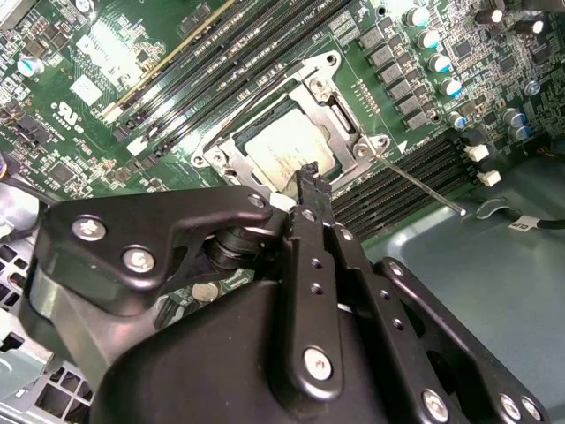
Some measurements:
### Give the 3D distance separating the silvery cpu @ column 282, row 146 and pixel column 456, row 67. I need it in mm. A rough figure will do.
102

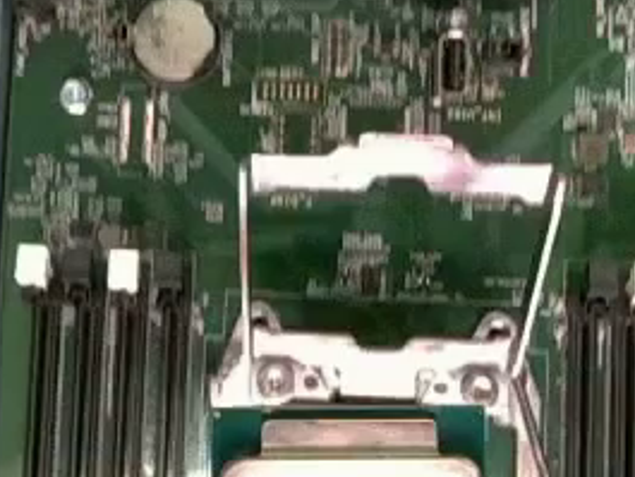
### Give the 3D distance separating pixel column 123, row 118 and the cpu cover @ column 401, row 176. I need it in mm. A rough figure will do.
68

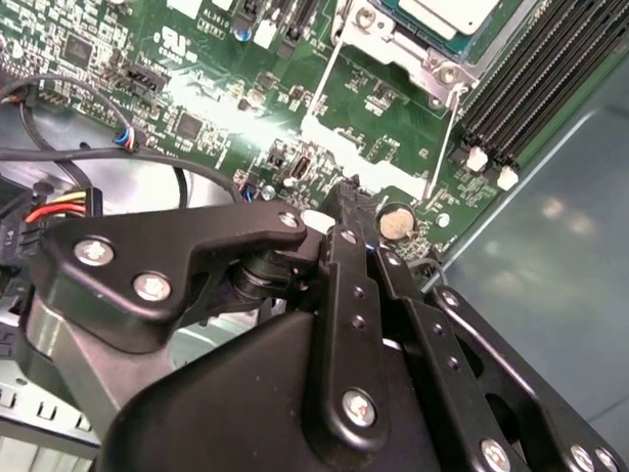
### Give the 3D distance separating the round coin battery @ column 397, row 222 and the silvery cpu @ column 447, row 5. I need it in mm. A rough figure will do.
108

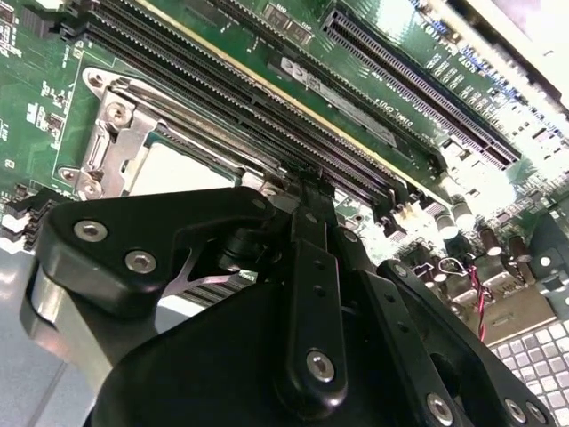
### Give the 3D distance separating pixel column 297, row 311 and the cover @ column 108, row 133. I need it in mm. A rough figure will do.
113

